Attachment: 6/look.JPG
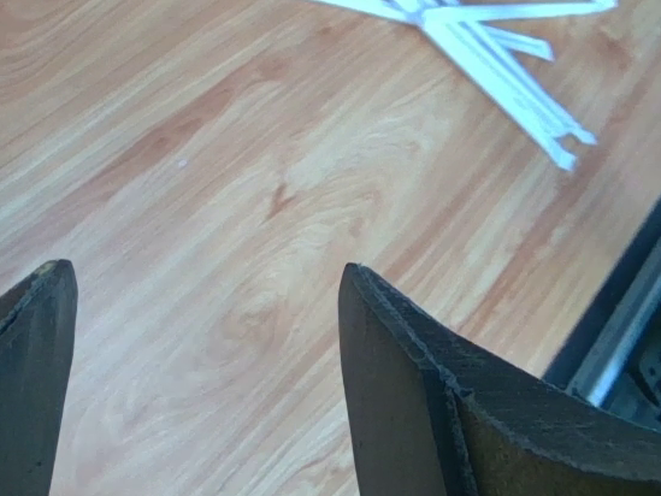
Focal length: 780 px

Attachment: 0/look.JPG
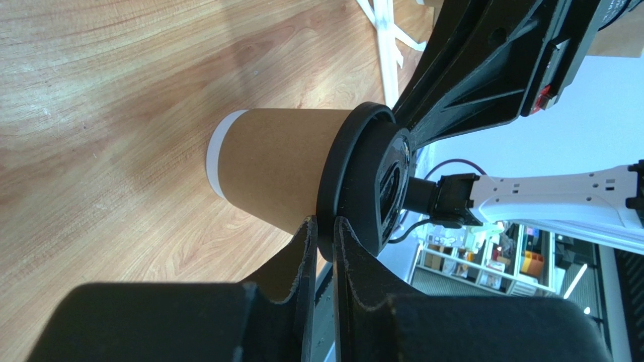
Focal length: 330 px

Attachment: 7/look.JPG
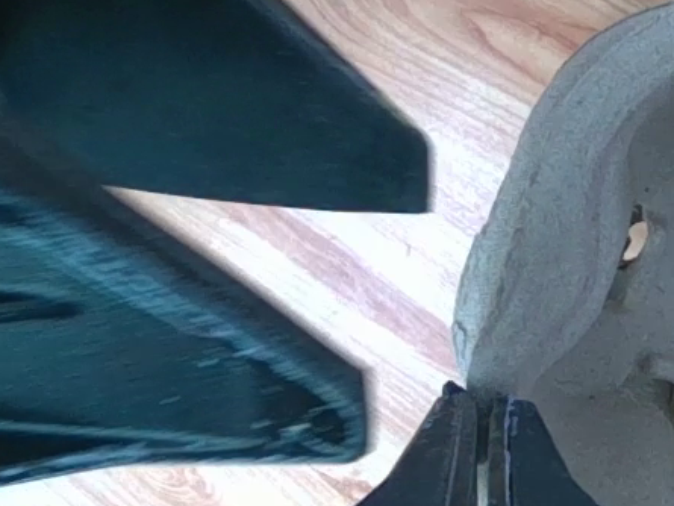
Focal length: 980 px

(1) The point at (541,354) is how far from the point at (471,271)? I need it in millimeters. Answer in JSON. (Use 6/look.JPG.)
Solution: {"estimate_mm": 78}
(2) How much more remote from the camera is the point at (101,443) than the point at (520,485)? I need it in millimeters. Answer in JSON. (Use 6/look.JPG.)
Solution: {"estimate_mm": 276}
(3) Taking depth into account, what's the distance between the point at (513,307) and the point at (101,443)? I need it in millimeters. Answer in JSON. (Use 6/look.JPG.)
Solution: {"estimate_mm": 288}
